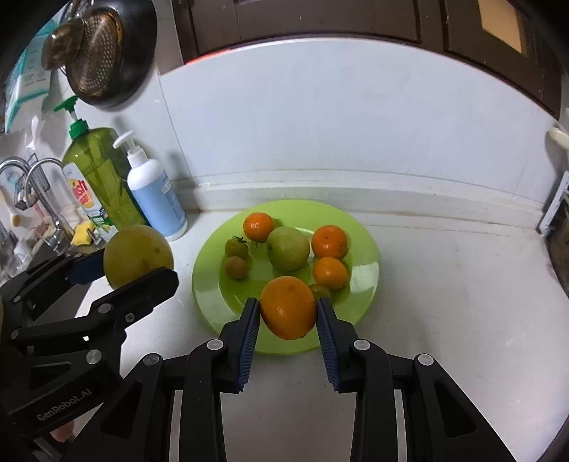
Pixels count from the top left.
Does the spot at (312,406) fall at a range of less than 0.071 m from the camera?
(A) Yes
(B) No
B
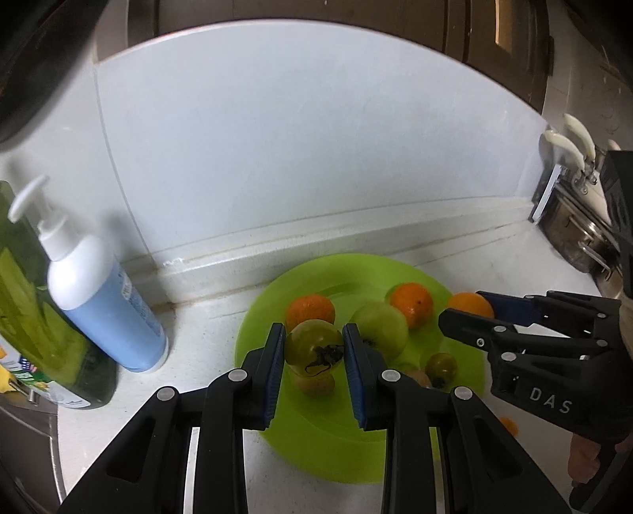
Does the spot at (271,301) fall at a range of less than 0.3 m from the camera?
(A) Yes
(B) No
A
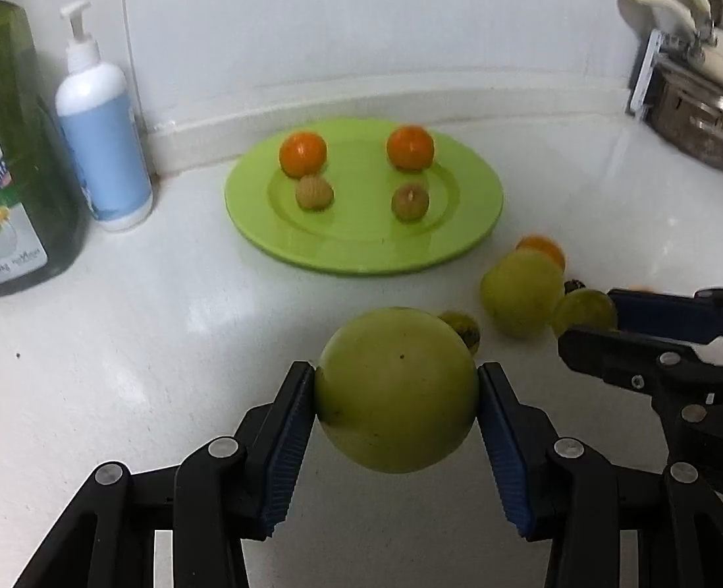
Does the spot at (482,21) fall at a range of less than 0.71 m from the camera?
(A) Yes
(B) No
A
